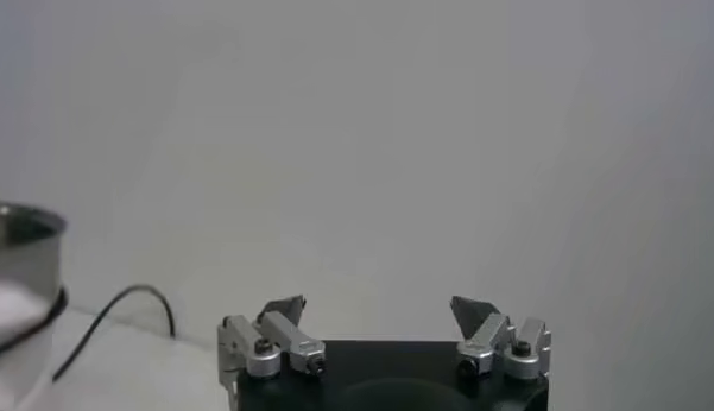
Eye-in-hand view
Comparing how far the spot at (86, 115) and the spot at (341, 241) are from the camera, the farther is the spot at (86, 115).
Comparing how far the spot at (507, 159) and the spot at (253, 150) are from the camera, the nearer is the spot at (507, 159).
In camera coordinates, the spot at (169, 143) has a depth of 58.4 centimeters.
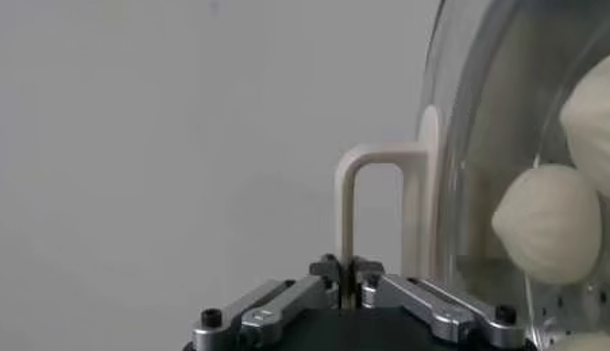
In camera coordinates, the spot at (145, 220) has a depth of 58.7 centimeters.
